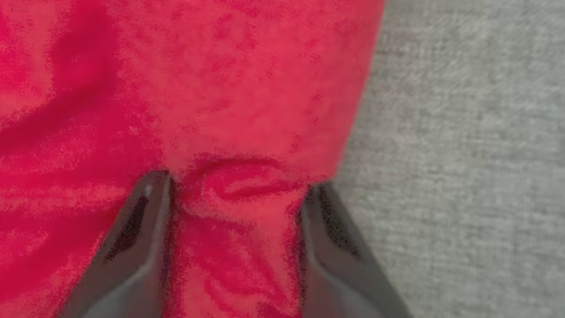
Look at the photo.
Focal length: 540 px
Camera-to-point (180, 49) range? Roughly 0.090m.
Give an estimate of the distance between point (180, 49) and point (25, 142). Close to 0.038m.
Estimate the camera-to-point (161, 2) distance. Somewhere near 0.087m.
